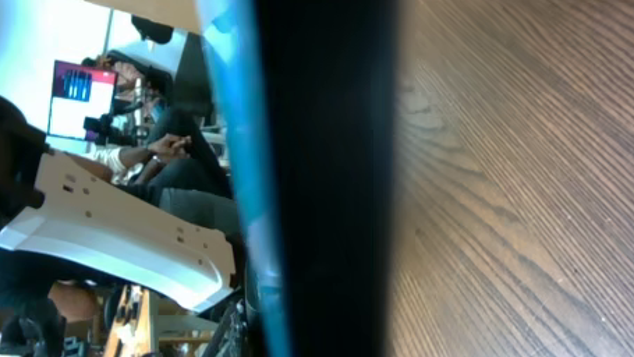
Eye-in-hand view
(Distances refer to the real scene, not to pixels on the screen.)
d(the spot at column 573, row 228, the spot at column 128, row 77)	2832 millimetres
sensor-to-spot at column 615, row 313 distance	280 millimetres
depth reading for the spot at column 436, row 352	394 millimetres
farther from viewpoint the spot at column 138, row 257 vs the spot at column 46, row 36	The spot at column 46, row 36
